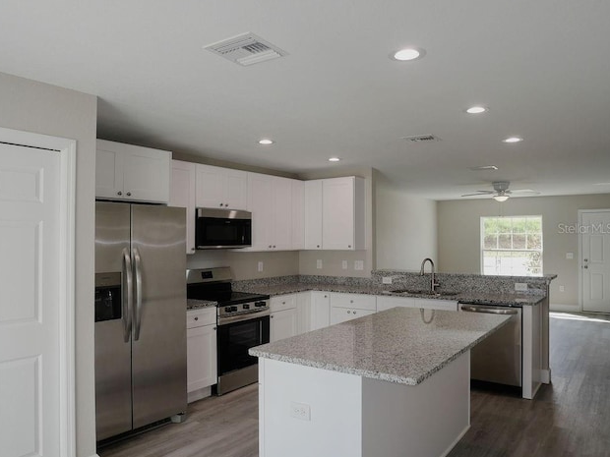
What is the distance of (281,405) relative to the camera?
7.70 ft

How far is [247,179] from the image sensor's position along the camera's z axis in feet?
17.1

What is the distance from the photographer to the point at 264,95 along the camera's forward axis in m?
2.93

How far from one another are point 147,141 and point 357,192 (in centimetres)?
259

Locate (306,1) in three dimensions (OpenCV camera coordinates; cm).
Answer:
(1, -85, 177)

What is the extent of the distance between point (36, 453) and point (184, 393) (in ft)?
4.18

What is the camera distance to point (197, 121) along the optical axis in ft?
11.7

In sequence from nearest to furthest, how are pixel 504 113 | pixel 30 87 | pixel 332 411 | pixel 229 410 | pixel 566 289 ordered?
pixel 332 411 → pixel 30 87 → pixel 504 113 → pixel 229 410 → pixel 566 289

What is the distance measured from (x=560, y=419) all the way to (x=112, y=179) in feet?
13.1

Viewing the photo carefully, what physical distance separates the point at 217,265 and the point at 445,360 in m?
3.38

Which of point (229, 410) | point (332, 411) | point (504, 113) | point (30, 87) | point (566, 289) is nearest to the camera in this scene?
point (332, 411)

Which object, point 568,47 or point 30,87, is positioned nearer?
point 568,47

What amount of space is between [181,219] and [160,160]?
568mm

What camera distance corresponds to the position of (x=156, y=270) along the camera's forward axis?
358 centimetres

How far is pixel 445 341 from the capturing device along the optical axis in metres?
2.59

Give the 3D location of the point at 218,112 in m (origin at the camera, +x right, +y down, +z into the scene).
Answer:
(-0.60, -0.82, 3.32)

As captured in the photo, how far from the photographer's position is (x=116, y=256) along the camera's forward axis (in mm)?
3321

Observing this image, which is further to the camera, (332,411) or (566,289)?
(566,289)

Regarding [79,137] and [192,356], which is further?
[192,356]

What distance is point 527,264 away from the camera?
9939mm

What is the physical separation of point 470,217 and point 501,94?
26.7ft

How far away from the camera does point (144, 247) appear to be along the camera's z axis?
3.50m

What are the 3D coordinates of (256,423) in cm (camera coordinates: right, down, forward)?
(-39, 154, 375)
